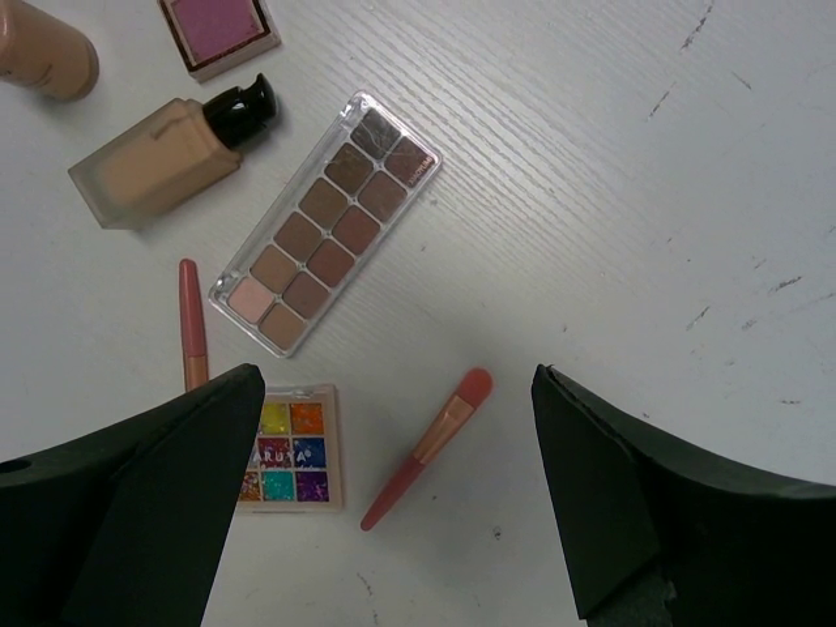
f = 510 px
Q: Is a small rightward camera yaw a good way to centre the multicolour palette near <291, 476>?
A: no
Q: If one sentence says the multicolour palette is not left of centre and another says the multicolour palette is not right of centre, which sentence is wrong, the first or the second?
A: the first
Q: If objects were handed over in order from the top of the image to the bottom, which of the multicolour palette or the foundation bottle near <178, 150> would be handed over first?
A: the foundation bottle
